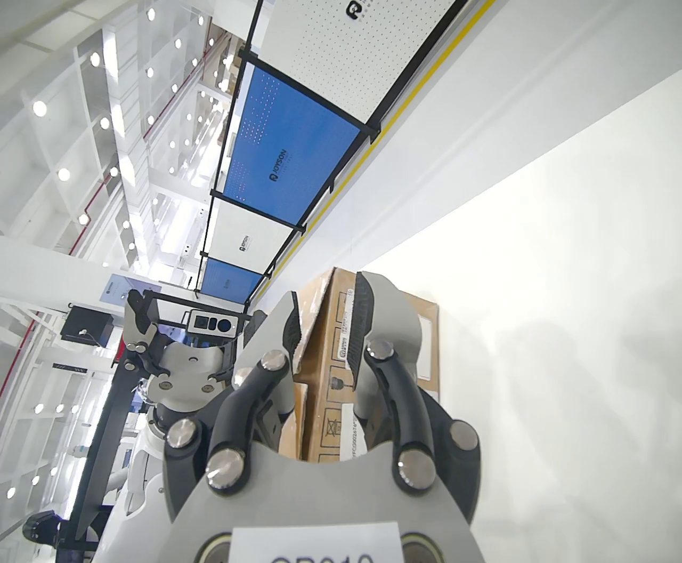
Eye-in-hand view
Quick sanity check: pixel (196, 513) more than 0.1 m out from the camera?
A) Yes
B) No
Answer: B) No
